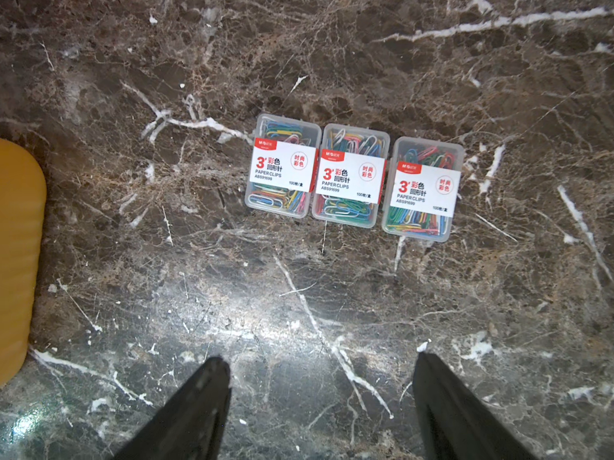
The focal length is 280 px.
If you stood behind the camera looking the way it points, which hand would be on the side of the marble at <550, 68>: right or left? right
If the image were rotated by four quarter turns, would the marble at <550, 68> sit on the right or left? right
